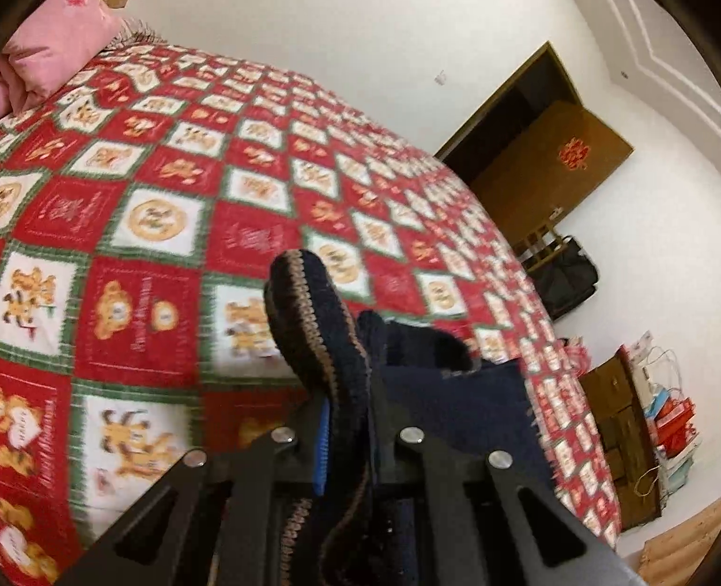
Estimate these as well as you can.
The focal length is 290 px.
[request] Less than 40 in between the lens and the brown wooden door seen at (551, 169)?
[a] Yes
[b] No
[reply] b
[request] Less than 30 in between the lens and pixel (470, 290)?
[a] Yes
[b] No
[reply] a
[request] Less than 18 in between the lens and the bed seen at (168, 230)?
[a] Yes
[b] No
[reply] a
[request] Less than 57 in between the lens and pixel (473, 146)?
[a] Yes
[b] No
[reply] b
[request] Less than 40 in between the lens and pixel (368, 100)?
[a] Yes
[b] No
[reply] b
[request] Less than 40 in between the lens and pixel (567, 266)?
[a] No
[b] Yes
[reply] a
